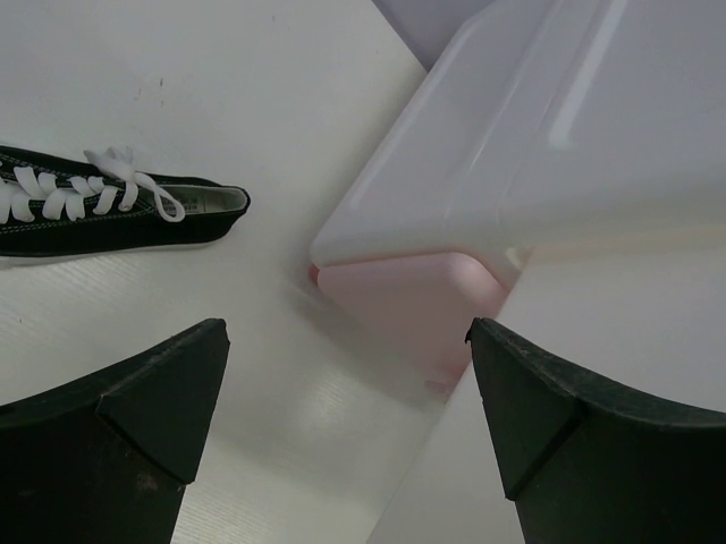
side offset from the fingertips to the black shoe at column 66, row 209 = Left: 0.205m.
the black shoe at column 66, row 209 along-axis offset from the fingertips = 0.152m.
